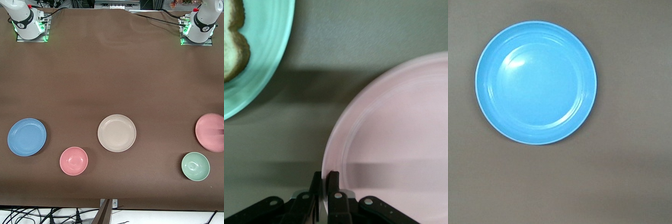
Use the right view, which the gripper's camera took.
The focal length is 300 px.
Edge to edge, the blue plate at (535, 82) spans 7.9 inches.
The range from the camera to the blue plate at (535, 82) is 19.6 inches.
